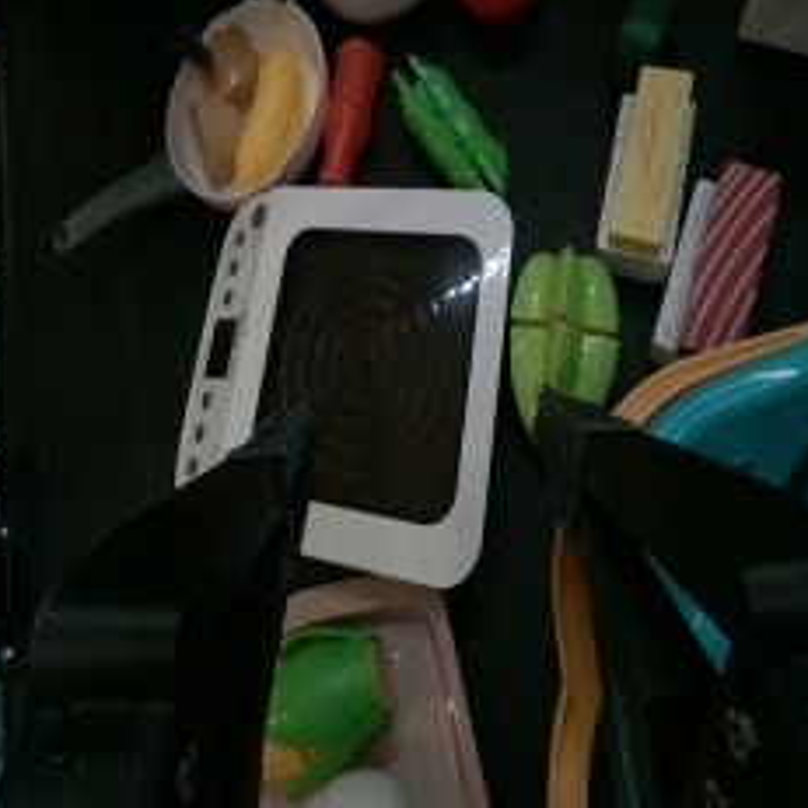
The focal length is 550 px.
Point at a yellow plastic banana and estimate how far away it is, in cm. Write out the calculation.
Pixel: (278, 85)
Edges: (251, 111), (288, 121)
Apparent size = sqrt((288 - 251)^2 + (121 - 111)^2) = 38 px
Actual size: about 2.7 cm
Distance from the camera = focal length * actual size / apparent size = 550 * 2.7 / 38 = 39.1 cm
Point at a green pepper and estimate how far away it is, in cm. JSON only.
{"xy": [491, 155], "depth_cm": 31.3}
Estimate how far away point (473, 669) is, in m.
0.273
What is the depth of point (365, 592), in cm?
29.0
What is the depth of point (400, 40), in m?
0.383
